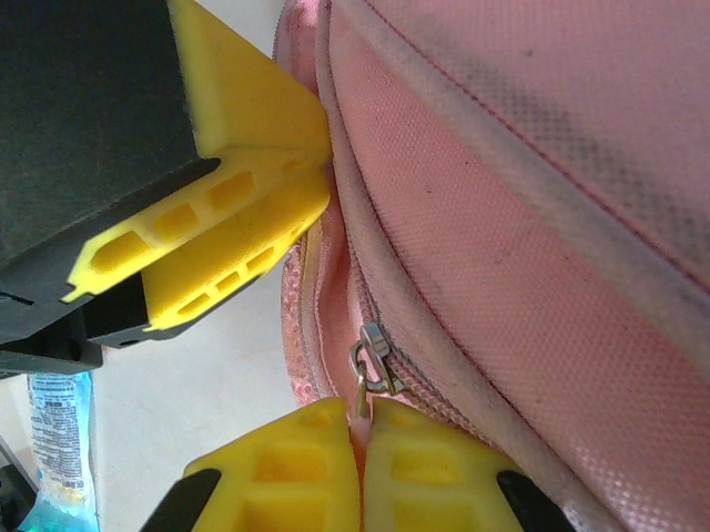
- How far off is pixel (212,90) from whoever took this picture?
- approx. 7 centimetres
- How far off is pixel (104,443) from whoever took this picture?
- approx. 32 centimetres
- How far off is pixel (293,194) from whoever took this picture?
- approx. 10 centimetres
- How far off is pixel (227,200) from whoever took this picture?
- approx. 8 centimetres
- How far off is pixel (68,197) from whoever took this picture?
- approx. 6 centimetres
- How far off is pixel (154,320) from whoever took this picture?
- approx. 11 centimetres
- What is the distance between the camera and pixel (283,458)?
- approx. 7 centimetres
